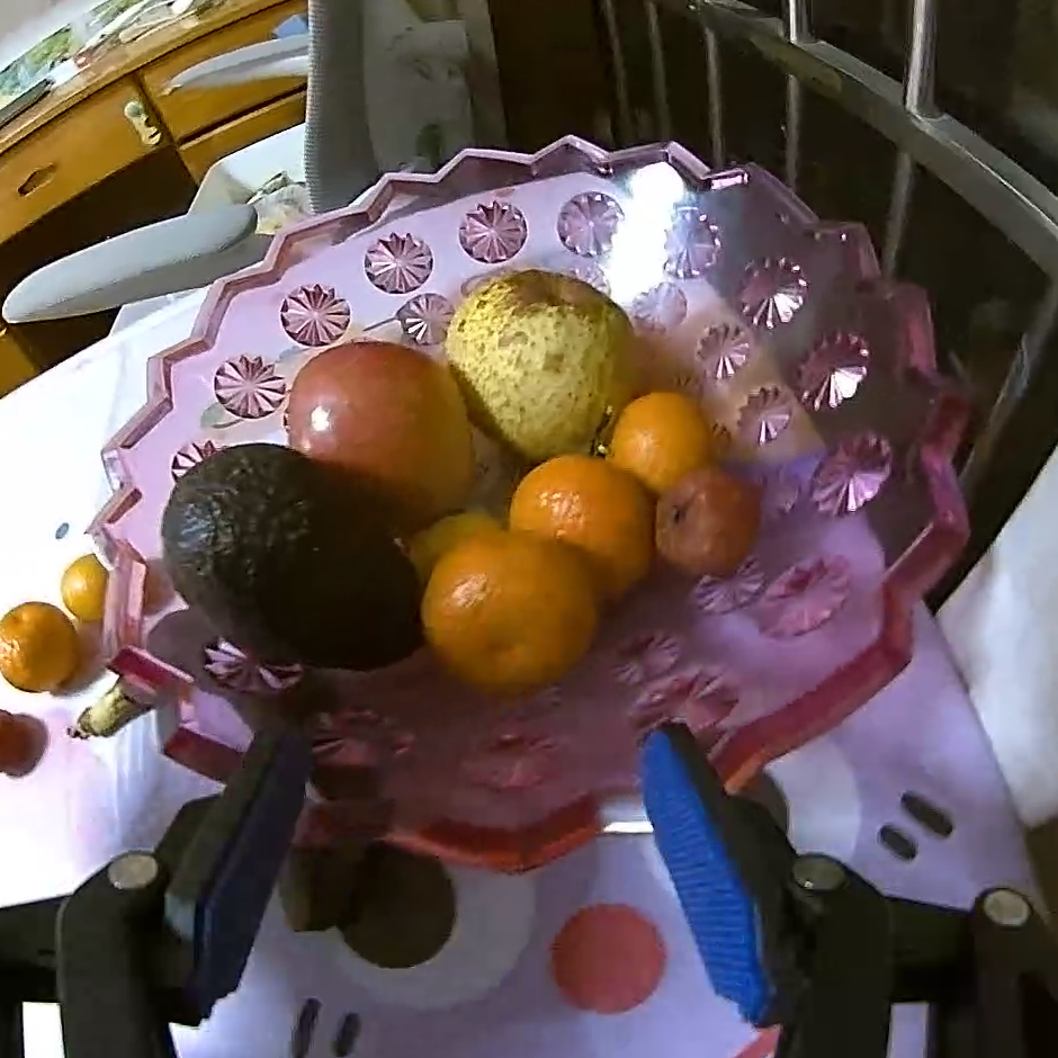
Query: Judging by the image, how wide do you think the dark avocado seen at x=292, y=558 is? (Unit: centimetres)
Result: Approximately 5.3 centimetres.
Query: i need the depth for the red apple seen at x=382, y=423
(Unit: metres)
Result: 0.202 metres from the camera.
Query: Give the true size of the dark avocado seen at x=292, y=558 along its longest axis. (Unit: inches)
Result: Maybe 3.0 inches.
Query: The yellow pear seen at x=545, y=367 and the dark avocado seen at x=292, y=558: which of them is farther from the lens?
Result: The yellow pear is farther.
